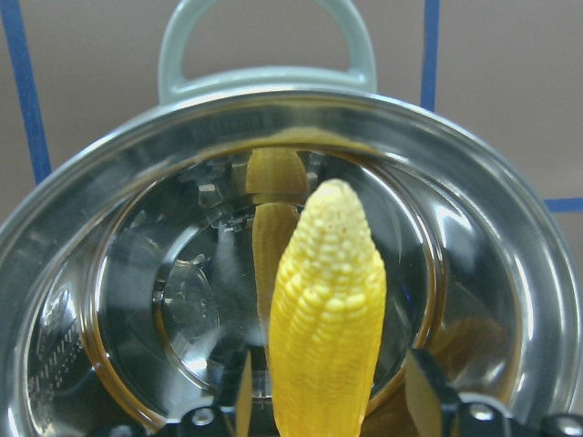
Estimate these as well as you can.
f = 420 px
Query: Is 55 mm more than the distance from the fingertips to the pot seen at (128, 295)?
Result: no
